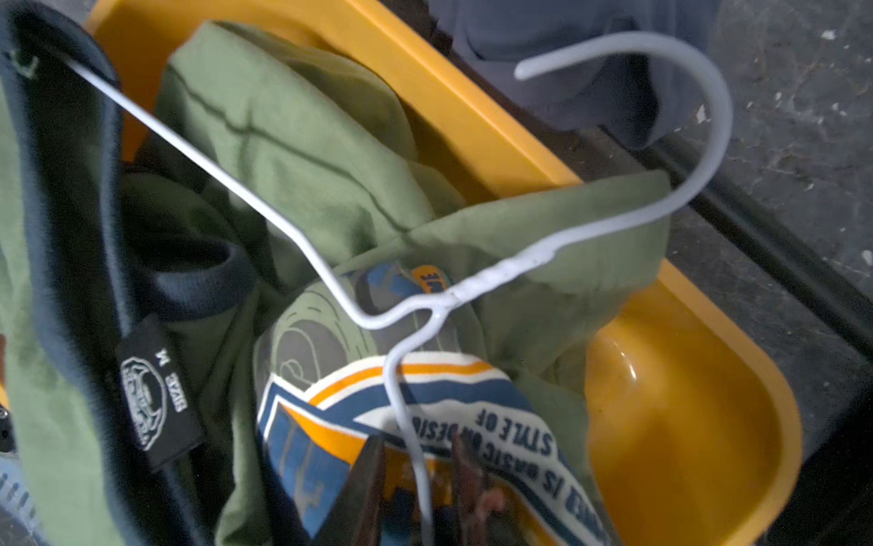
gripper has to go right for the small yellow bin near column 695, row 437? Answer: Yes
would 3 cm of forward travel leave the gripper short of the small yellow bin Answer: Yes
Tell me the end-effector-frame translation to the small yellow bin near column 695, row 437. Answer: 13.9 cm to the right / 5.0 cm down / 4.3 cm forward
